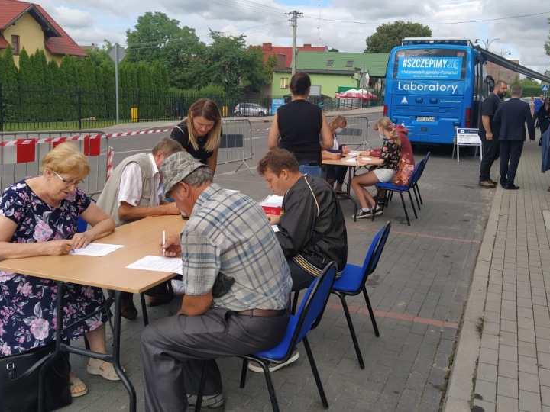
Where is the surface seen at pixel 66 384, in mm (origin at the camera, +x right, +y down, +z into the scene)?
(-1206, 1035, 3352)

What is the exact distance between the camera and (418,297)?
16.9ft

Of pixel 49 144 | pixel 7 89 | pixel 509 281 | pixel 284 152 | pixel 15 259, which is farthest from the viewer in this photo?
pixel 7 89

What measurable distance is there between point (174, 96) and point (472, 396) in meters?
31.8

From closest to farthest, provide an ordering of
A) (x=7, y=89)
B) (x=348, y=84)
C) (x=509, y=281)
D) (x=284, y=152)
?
(x=284, y=152), (x=509, y=281), (x=7, y=89), (x=348, y=84)

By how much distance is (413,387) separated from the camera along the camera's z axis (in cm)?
359

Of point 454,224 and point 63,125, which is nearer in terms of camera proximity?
point 454,224

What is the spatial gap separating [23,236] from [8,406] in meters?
0.93

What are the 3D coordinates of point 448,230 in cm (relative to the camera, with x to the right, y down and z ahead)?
(238, 33, 776)

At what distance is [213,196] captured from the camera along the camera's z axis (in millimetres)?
2804

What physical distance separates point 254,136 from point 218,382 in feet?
61.5

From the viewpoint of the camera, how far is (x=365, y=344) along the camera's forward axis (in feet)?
13.8

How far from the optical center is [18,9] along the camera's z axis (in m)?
35.0

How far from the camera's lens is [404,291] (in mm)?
5309

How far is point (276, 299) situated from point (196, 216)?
23.5 inches

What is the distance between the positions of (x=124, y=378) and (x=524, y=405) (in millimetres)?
2290

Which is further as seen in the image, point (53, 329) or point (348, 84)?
point (348, 84)

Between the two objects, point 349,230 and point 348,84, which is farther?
point 348,84

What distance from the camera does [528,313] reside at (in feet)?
15.3

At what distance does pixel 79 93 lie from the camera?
24.0m

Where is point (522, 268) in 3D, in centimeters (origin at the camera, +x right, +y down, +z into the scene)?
(259, 66, 589)

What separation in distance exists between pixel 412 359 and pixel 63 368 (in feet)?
7.46

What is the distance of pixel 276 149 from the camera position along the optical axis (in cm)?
393
